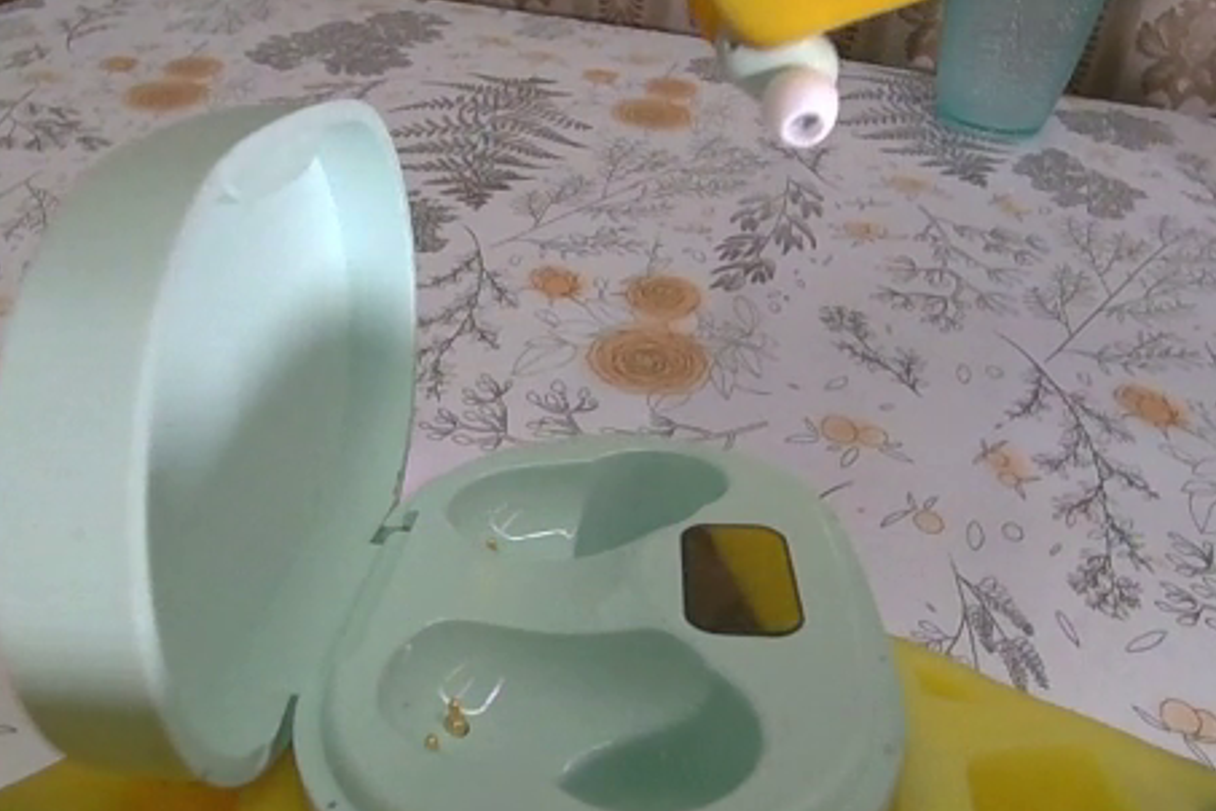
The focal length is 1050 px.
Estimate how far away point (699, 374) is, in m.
0.338
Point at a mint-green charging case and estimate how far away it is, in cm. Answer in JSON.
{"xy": [562, 761], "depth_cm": 6.7}
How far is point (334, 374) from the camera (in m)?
0.096
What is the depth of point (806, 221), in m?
0.434
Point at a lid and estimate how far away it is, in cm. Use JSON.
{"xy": [202, 388], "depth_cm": 7.6}
